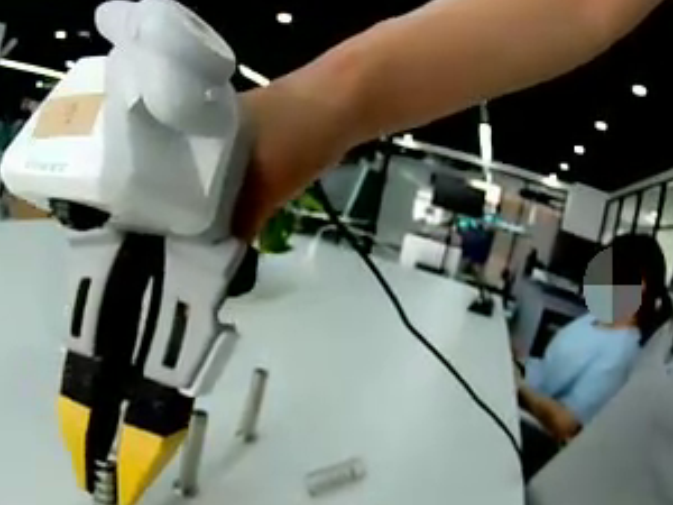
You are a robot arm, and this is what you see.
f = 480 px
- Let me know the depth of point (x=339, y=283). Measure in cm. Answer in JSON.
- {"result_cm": 113.7}
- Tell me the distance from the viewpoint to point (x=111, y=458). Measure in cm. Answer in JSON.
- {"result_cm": 18.6}
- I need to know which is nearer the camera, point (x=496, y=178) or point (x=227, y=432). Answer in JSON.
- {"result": "point (x=227, y=432)"}
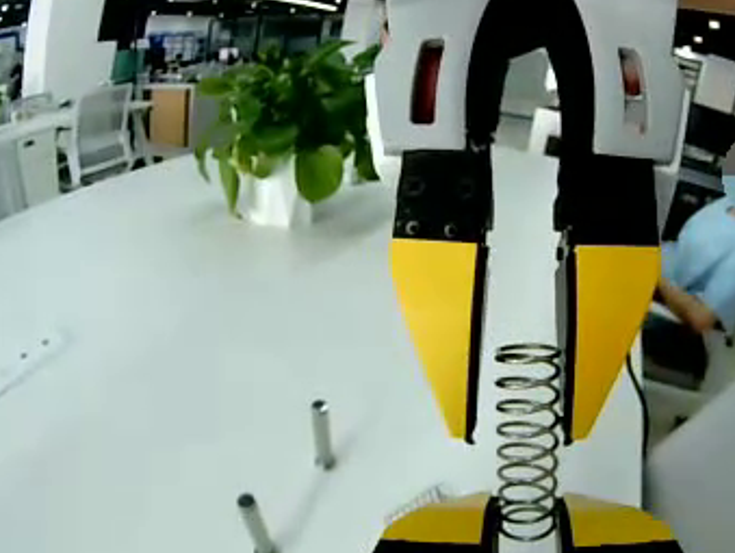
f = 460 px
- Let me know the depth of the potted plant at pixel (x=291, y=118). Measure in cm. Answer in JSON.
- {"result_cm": 61.9}
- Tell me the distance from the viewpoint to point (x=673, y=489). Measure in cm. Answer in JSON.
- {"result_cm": 26.6}
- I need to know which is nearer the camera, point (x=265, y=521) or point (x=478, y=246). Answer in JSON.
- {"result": "point (x=478, y=246)"}
